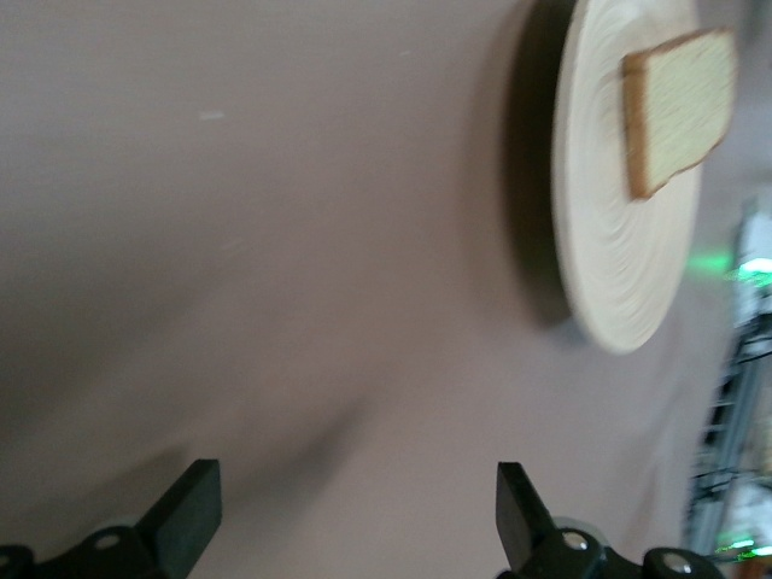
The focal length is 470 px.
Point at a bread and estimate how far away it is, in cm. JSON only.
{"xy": [679, 83], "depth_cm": 37.0}
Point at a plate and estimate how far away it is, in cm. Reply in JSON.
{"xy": [623, 247], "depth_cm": 38.2}
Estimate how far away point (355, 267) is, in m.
0.201
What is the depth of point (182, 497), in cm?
12.5
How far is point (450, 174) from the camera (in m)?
0.240
